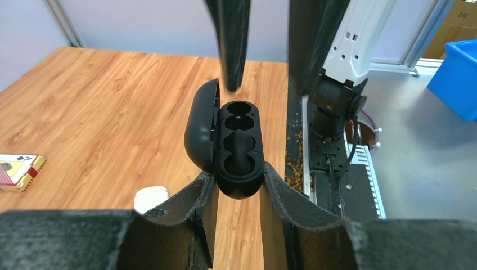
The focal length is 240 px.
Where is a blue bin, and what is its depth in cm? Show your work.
Position in the image: (453, 84)
Opposite edges: (452, 42), (452, 109)
Size in pixels = 109 - 42 = 67 px
Real size ≈ 14.7 cm
Depth = focal length · real size / size in pixels = 240 · 14.7 / 67 = 52.7 cm
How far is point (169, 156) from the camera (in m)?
0.469
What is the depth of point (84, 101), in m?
0.576
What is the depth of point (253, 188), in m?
0.113
